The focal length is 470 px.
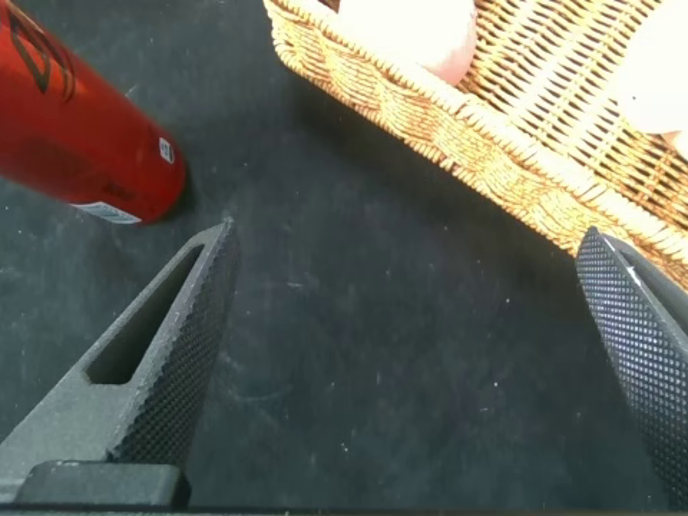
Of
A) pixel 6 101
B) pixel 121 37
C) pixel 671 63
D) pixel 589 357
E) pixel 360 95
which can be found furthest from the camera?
pixel 121 37

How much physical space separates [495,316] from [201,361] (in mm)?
158

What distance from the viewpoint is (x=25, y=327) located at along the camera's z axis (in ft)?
0.841

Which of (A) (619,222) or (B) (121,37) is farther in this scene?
(B) (121,37)

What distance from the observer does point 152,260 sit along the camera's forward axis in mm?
252

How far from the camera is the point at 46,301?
25.7cm

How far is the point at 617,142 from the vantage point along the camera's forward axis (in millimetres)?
222

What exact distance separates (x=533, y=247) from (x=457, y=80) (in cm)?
8.7

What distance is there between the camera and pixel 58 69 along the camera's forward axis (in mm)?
165

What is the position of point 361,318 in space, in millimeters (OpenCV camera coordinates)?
(9, 30, 228)

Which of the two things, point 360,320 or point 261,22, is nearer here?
point 360,320

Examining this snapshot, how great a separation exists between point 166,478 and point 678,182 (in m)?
0.248

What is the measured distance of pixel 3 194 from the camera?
27.5 cm

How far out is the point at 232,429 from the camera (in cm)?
22.8

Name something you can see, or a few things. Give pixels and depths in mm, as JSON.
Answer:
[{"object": "can", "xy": [40, 122], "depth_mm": 164}]

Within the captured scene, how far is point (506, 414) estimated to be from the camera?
20.9 cm

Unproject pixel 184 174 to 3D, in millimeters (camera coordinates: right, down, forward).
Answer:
(-85, -45, 255)
